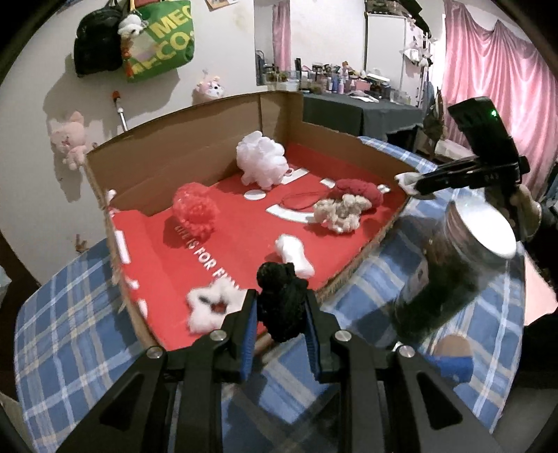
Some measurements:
Is it more than 0.3m from the camera to the surface at (236, 259)? -> nope
The surface at (178, 84) is how far from the camera? Reply in plain English. -> Maybe 0.770m.
depth of the surface at (180, 306)
Reply in plain English. -> It's about 0.171m away.
